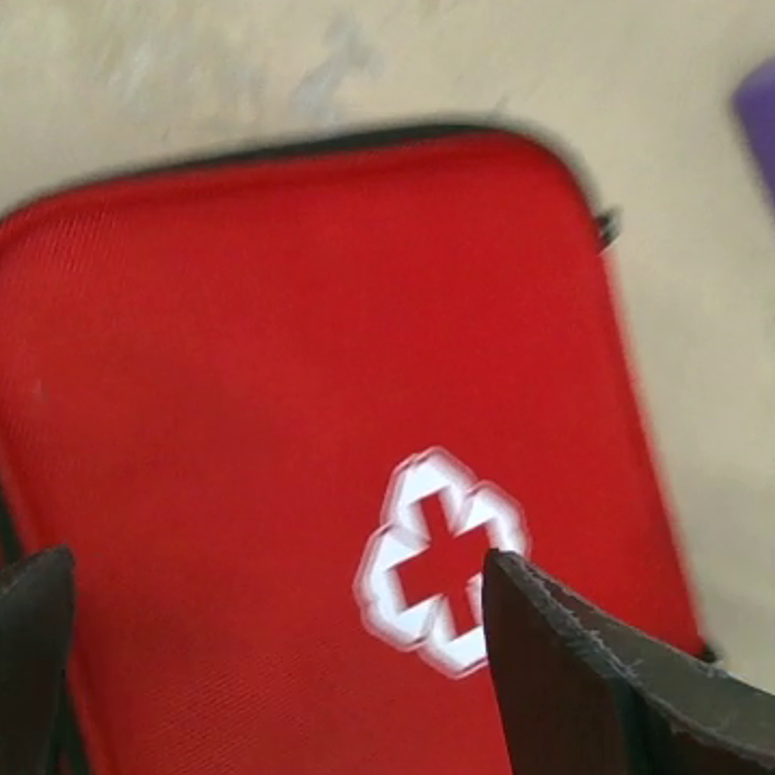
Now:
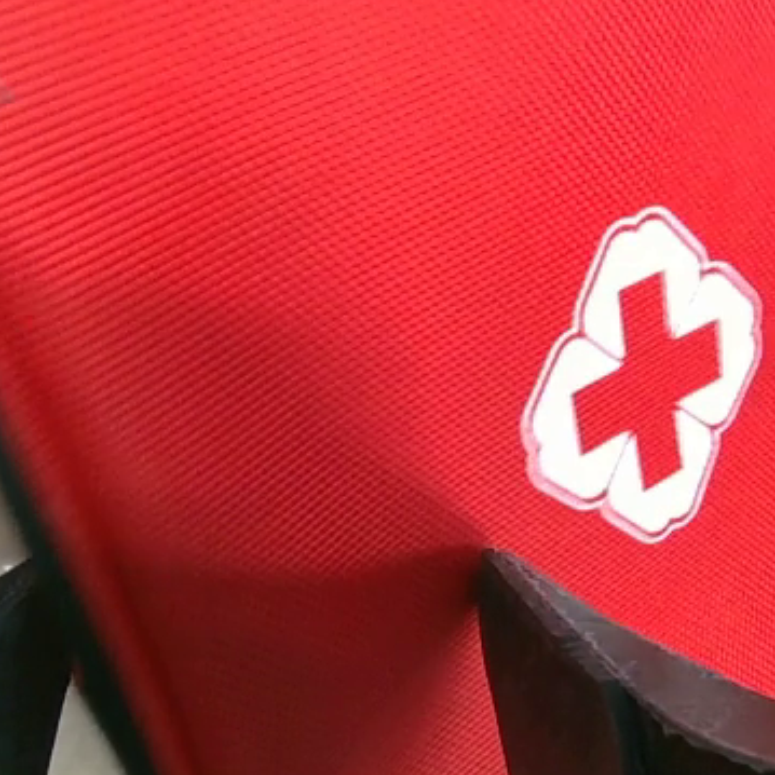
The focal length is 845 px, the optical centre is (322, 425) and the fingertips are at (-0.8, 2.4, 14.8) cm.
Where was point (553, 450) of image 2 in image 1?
[381, 605]
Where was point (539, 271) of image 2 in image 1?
[355, 489]
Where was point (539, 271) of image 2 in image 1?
[355, 489]
